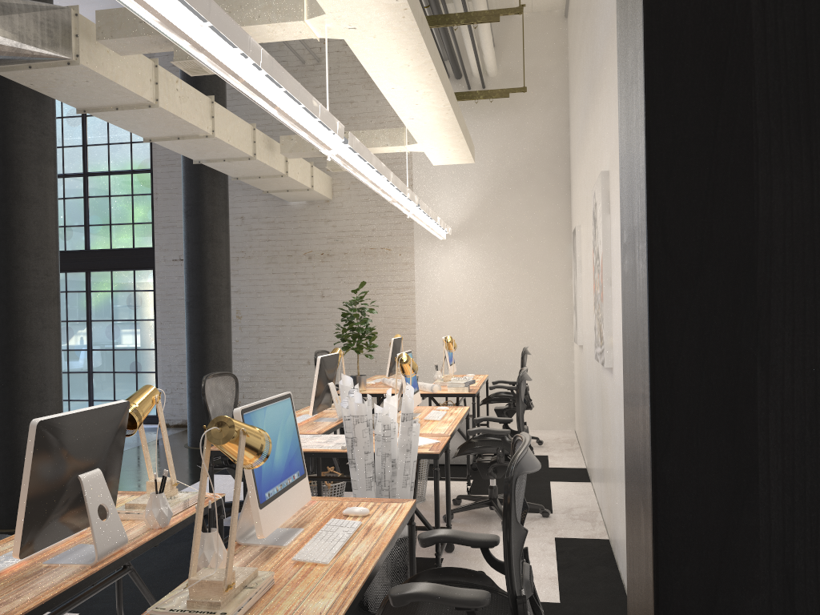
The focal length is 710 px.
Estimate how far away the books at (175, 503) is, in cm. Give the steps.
Endpoints: (117, 509), (197, 499)
Real size: about 32.7 cm
Apparent size = sqrt((197 - 117)^2 + (509 - 499)^2) = 81 px
Distance = focal length * real size / apparent size = 710 * 32.7 / 81 = 286.6 cm
